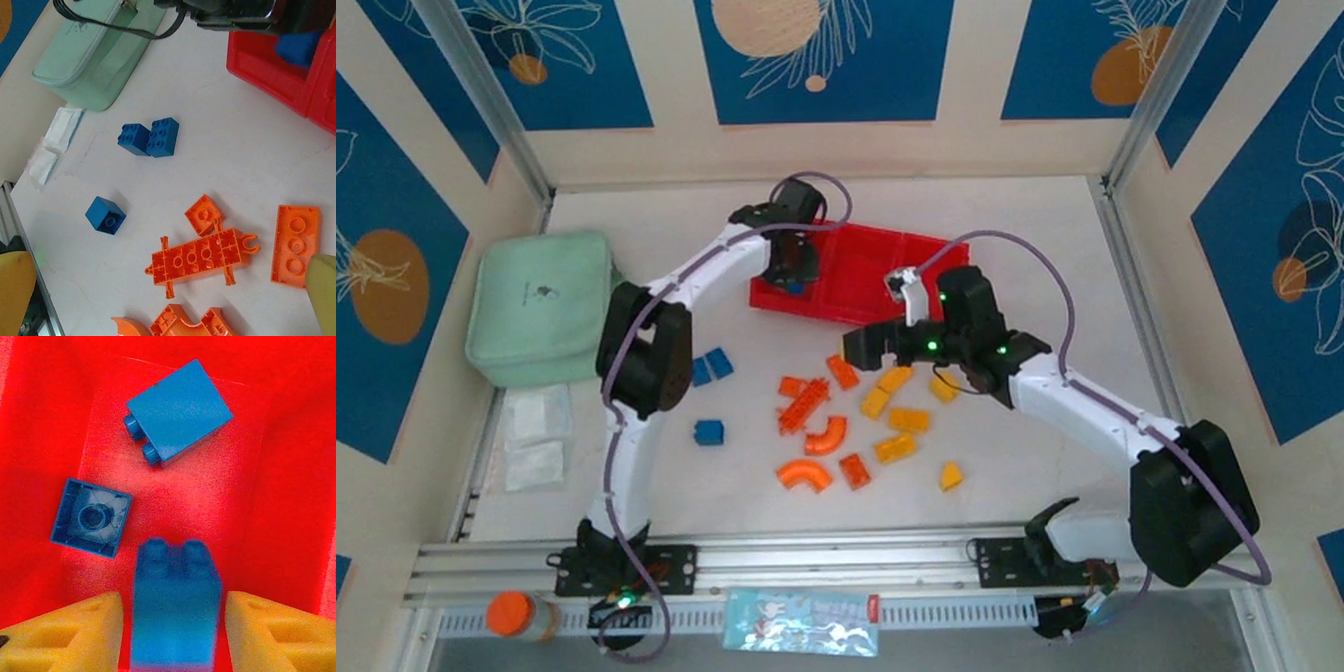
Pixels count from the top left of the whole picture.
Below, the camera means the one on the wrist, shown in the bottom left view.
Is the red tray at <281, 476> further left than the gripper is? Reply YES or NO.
NO.
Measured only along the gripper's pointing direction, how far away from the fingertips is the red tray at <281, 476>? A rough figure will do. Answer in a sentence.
For the fingertips to be even with the red tray at <281, 476>, the arm must advance 0.05 m.
